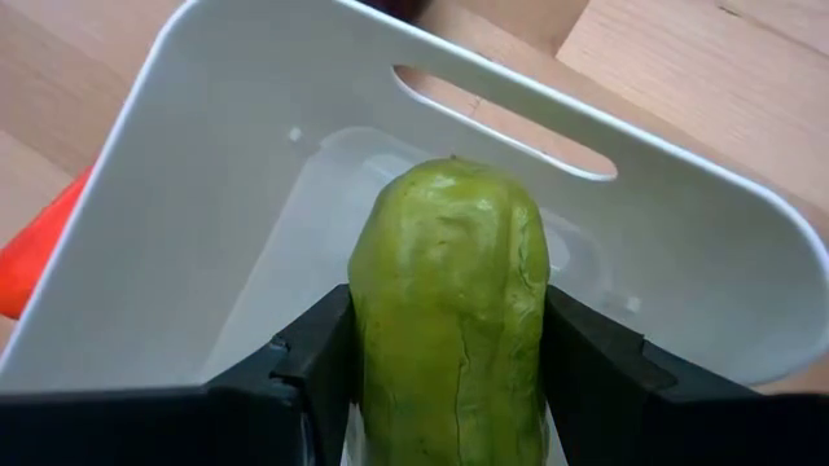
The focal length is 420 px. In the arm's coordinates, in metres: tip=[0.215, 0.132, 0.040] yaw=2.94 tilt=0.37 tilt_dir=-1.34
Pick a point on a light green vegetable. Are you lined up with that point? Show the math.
Light green vegetable: pixel (451, 311)
Where the gripper would land: (455, 305)
Gap right in the image ≈ 0.001 m
Gap up in the image ≈ 0.004 m
Image right, in the arm's axes = (cos(yaw), sin(yaw)) = (cos(2.94), sin(2.94)) = (-0.980, 0.200)
Image up, in the arm's axes = (-sin(yaw), cos(yaw)) = (-0.200, -0.980)
Move = gap right · image right + gap up · image up = 0.001 · (-0.980, 0.200) + 0.004 · (-0.200, -0.980) = (-0.002, -0.004) m
New position = tip + move = (0.215, 0.132) + (-0.002, -0.004) = (0.213, 0.128) m
Length of the move = √((-0.002)² + (-0.004)²) = 0.004 m
Lined up (within 0.02 m)? 0.004 < 0.02, so yes
